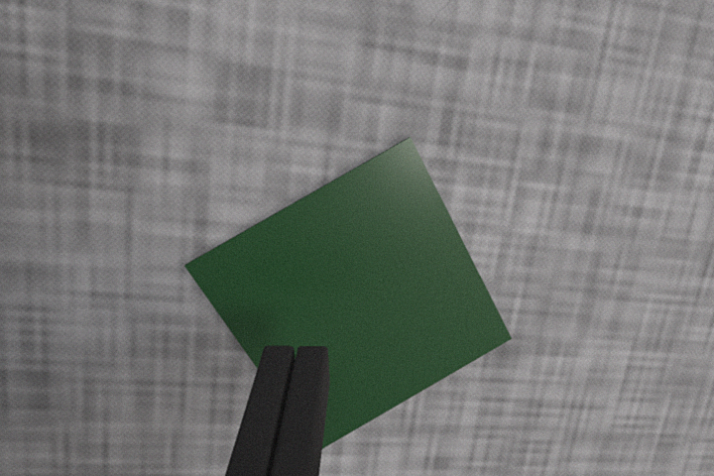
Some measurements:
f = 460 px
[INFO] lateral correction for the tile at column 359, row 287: right 17 millimeters
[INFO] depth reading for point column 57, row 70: 158 millimeters
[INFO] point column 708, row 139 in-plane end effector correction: right 170 millimeters and up 42 millimeters
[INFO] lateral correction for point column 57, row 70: left 87 millimeters
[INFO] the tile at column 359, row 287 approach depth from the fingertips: 52 millimeters
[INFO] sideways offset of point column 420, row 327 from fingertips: right 44 millimeters
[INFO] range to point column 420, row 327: 198 millimeters
